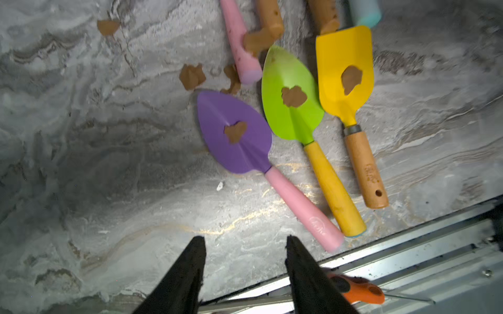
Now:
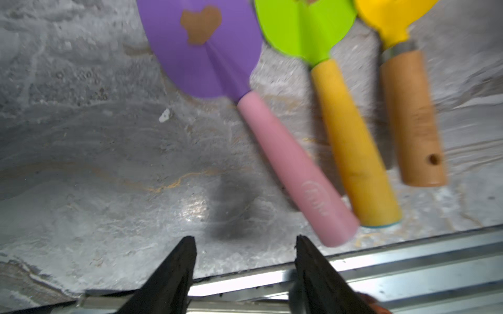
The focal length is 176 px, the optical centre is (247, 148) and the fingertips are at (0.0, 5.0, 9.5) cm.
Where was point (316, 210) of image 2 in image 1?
[319, 232]
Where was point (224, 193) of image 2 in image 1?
[262, 227]
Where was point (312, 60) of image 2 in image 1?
[303, 141]
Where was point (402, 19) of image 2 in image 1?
[351, 110]
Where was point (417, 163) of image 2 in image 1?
[371, 195]
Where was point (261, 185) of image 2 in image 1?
[284, 218]
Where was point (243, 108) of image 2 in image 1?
[268, 178]
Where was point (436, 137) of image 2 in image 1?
[378, 180]
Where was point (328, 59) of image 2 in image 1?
[313, 142]
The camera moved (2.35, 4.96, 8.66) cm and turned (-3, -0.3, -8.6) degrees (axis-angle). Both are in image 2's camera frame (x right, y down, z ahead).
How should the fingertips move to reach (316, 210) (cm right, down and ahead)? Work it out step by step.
Match in image 1: (319, 232)
Lens distortion: small, but non-square pixels can throw off triangulation
Estimated depth ~ 10.3 cm
Right of the camera ~ 4.0 cm
Down from the camera ~ 3.4 cm
Offset = (right, down, depth) - fingertips = (4.0, 3.4, 10.3) - (0.0, 5.0, 9.5) = (4.0, -1.6, 0.8) cm
Would the fingertips close on that exact spot? maybe
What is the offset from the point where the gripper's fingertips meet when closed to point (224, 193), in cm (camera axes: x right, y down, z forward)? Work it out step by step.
Match in image 1: (262, 227)
Lens distortion: small
Without the rotation = (262, 227) rotated by (3, 0.3, 8.6) degrees = (252, 218)
Disparity in x = 252 - 224 = 28 px
Pixels from centre = 252 - 247 = 5 px
Depth = (focal length * move right - pixels from centre * move ahead) / disparity = (176 * 2.35 - 5 * 8.66) / 28 = (413.6 - 43.3) / 28 = 370.3 / 28 = 13.2 cm
Right of the camera ~ -1.7 cm
Down from the camera ~ 3.2 cm
Offset = (right, down, depth) - fingertips = (-1.7, 3.2, 13.2) - (0.0, 5.0, 9.5) = (-1.7, -1.8, 3.7) cm
Would the fingertips close on that exact spot? no
